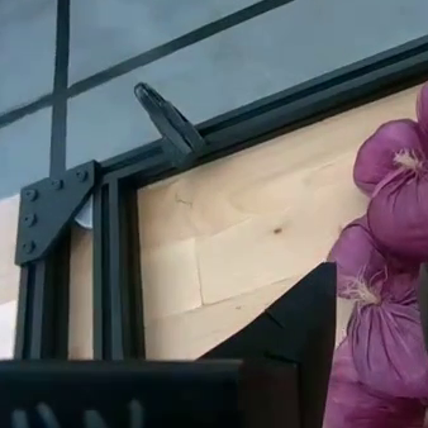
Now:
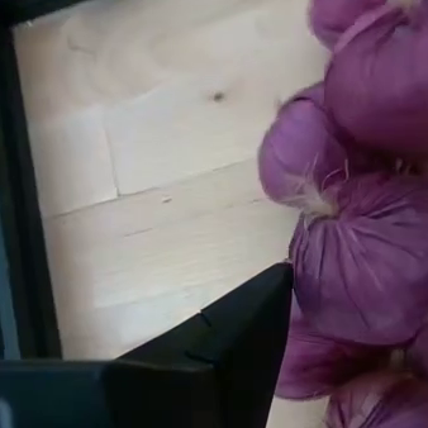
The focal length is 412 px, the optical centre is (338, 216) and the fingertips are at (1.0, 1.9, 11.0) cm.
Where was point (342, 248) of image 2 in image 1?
[383, 325]
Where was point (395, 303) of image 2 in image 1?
[419, 364]
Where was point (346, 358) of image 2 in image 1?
[389, 414]
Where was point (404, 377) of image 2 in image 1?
out of view
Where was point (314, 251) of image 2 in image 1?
[364, 327]
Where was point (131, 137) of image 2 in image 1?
[213, 261]
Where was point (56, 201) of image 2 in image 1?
[155, 310]
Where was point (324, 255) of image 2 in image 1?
[371, 329]
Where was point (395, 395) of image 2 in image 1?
out of view
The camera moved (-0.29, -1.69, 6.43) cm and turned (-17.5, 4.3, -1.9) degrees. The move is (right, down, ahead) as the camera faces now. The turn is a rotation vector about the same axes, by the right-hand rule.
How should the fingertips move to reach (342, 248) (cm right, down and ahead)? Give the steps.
Match in image 1: (383, 325)
Lens distortion: small
Without the rotation = (383, 325) rotated by (17.5, -4.3, 1.9) degrees = (349, 197)
Shift in y = 197 - 248 = -51 px
Pixels from centre = 197 - 216 = -19 px
Depth = (focal length × move down - pixels from centre × move ahead) / shift = (412 × (-1.69) - (-19) × 6.43) / (-51) = (-696.28 - (-122.17)) / (-51) = -574.11 / (-51) = 11.3 cm
Right of the camera = (x - centre x) × depth / focal length = (342 - 338) × 11.3 / 412 = 0.1 cm
Down from the camera = (y - centre y) × depth / focal length = (248 - 216) × 11.3 / 412 = 0.9 cm
From the fingertips = (right, down, depth) - fingertips = (0.1, 0.9, 11.3) - (1.0, 1.9, 11.0) = (-0.9, -1.0, 0.3) cm
Would closing now pinch that exact spot? maybe
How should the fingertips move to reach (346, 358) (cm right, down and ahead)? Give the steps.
Match in image 1: (389, 414)
Lens distortion: small
Without the rotation = (389, 414) rotated by (17.5, -4.3, 1.9) degrees = (350, 275)
Shift in y = 275 - 358 = -83 px
Pixels from centre = 275 - 216 = 59 px
Depth = (focal length × move down - pixels from centre × move ahead) / shift = (412 × (-1.69) - 59 × 6.43) / (-83) = (-696.28 - 379.37) / (-83) = -1075.65 / (-83) = 13.0 cm
Right of the camera = (x - centre x) × depth / focal length = (346 - 338) × 13.0 / 412 = 0.3 cm
Down from the camera = (y - centre y) × depth / focal length = (358 - 216) × 13.0 / 412 = 4.5 cm
From the fingertips = (right, down, depth) - fingertips = (0.3, 4.5, 13.0) - (1.0, 1.9, 11.0) = (-0.7, 2.6, 2.0) cm
Would closing now pinch that exact spot? no
